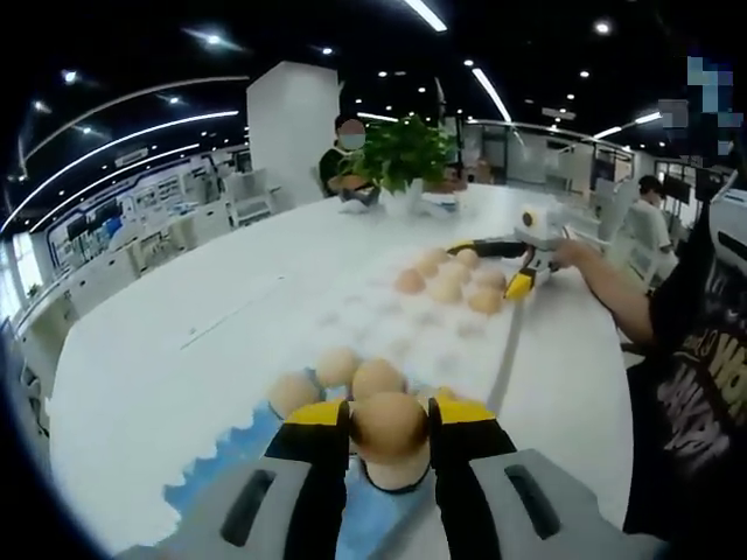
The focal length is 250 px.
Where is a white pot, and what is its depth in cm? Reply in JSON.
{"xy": [400, 203], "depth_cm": 80.1}
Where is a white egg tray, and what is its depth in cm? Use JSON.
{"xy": [441, 344], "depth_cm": 24.2}
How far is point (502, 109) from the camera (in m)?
4.070
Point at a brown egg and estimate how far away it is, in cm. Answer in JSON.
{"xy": [377, 376], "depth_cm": 18.7}
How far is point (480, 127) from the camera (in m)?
4.576
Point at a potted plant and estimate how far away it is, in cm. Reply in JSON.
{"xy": [403, 154], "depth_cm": 65.7}
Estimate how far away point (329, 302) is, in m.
0.321
